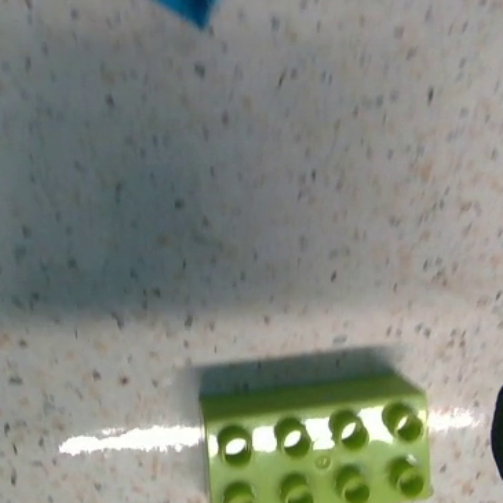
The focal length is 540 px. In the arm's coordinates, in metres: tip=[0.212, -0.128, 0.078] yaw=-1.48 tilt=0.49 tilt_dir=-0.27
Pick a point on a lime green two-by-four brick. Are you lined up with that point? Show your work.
Lime green two-by-four brick: pixel (339, 447)
Spot straight below the gripper: (198, 330)
Gap right in the image ~ 0.037 m
Gap up in the image ~ -0.030 m
Image right, in the arm's axes = (cos(yaw), sin(yaw)) = (cos(-1.48), sin(-1.48)) = (0.091, -0.996)
Image up, in the arm's axes = (-sin(yaw), cos(yaw)) = (0.996, 0.091)
Move = gap right * image right + gap up * image up = 0.037 * (0.091, -0.996) + (-0.030) * (0.996, 0.091) = (-0.027, -0.040) m
Target = tip + move = (0.212, -0.128) + (-0.027, -0.040) = (0.185, -0.168) m
Length of the move = sqrt((-0.027)**2 + (-0.040)**2) = 0.048 m
Lined up (within 0.02 m)? 0.048 >= 0.02, so no
